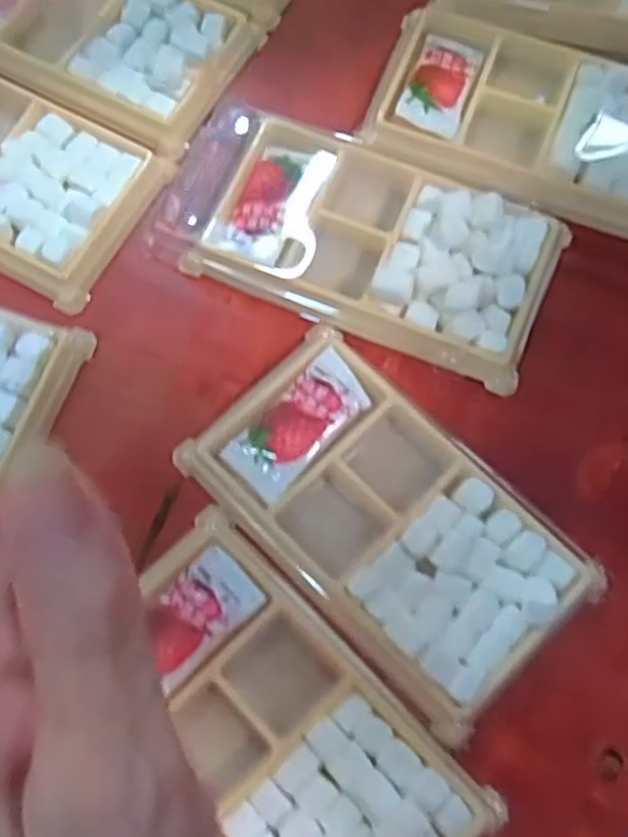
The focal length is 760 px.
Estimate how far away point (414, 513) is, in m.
0.26
